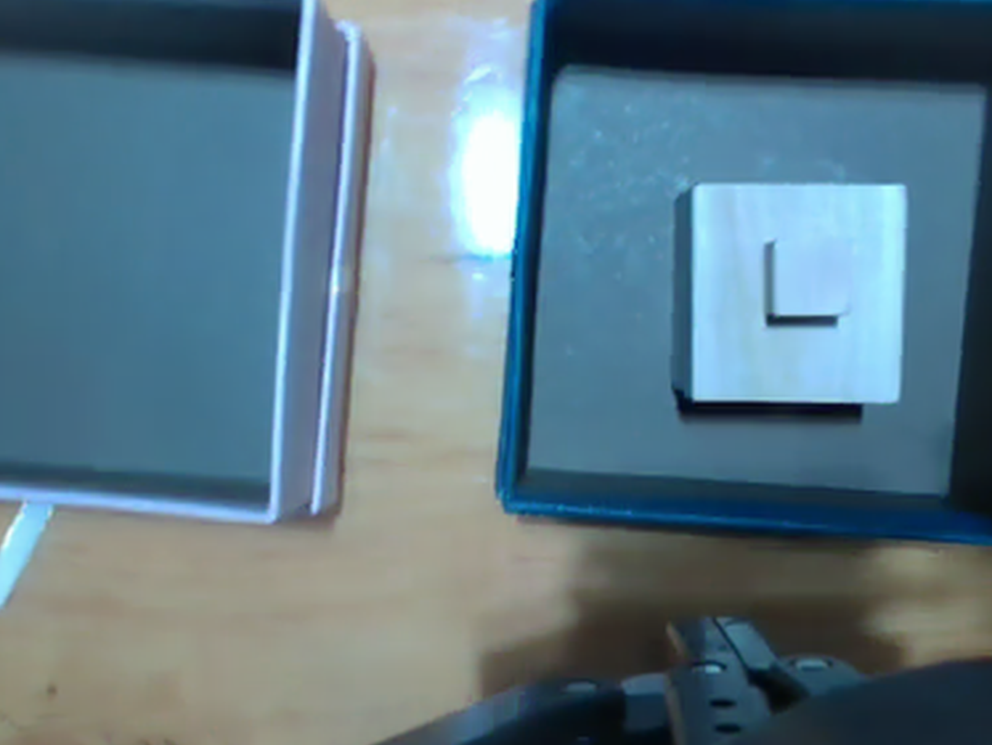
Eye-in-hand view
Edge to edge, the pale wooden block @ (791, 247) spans 0.062 m.
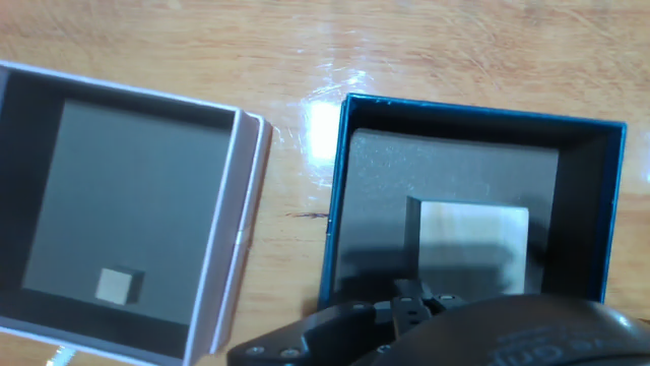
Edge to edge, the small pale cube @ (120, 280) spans 0.026 m.
